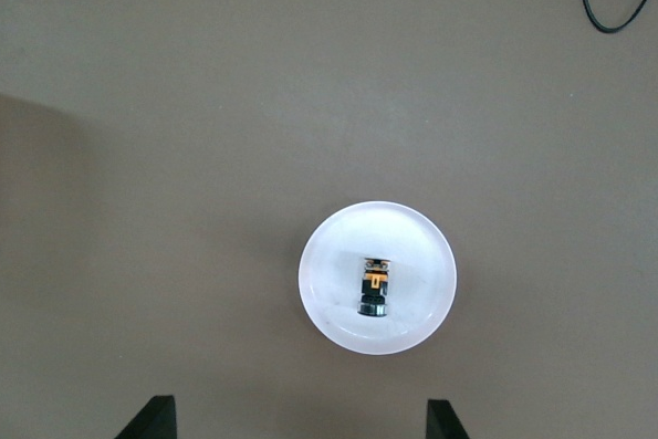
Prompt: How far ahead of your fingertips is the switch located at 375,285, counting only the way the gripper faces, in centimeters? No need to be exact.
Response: 33 cm

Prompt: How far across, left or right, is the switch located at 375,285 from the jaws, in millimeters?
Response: 62 mm right

